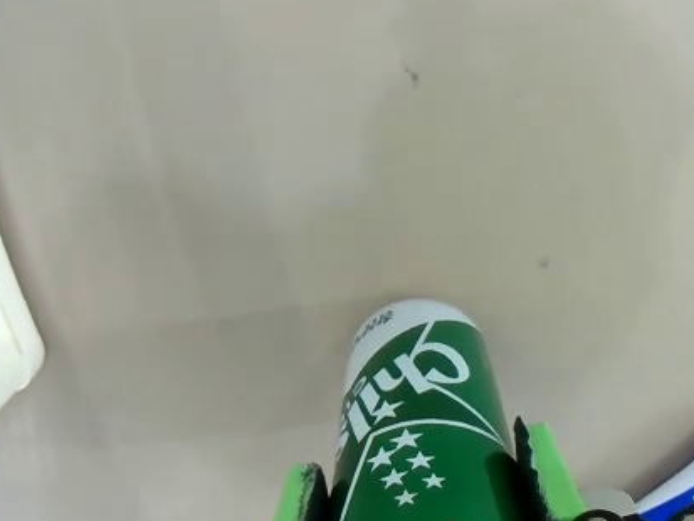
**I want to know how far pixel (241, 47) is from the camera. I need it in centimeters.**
19.6

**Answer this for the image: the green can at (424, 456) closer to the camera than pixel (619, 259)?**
yes

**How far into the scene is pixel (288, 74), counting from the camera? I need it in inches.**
7.8

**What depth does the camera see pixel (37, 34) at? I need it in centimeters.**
19.8

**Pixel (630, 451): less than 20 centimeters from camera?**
no

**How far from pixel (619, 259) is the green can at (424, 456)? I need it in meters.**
0.131

